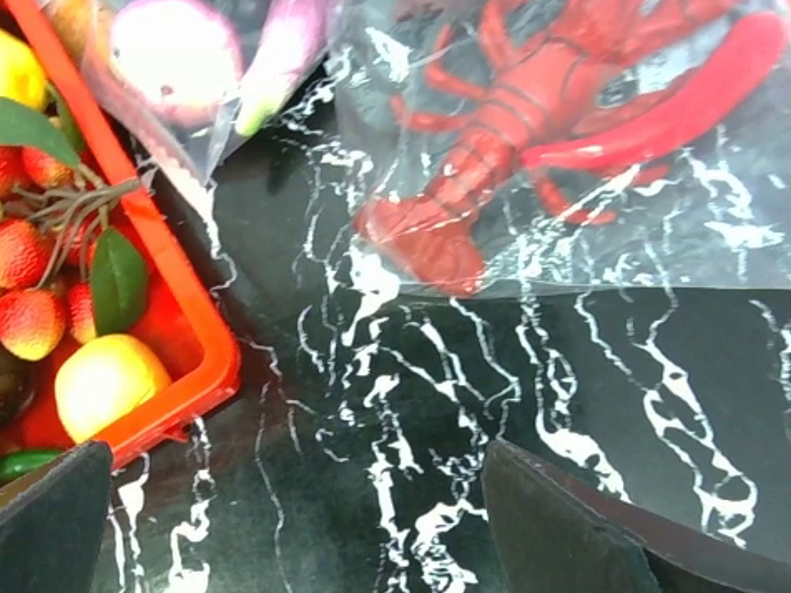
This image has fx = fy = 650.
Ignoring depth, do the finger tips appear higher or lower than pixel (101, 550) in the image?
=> higher
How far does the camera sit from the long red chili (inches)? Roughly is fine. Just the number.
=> 14
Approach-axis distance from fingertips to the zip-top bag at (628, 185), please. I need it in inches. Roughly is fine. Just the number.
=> 9
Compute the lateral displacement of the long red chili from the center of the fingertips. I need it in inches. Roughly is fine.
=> right: 9
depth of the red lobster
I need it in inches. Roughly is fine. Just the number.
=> 15
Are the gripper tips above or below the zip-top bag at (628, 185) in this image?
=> below
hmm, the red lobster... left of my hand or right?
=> right
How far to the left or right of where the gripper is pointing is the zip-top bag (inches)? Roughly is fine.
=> right: 7
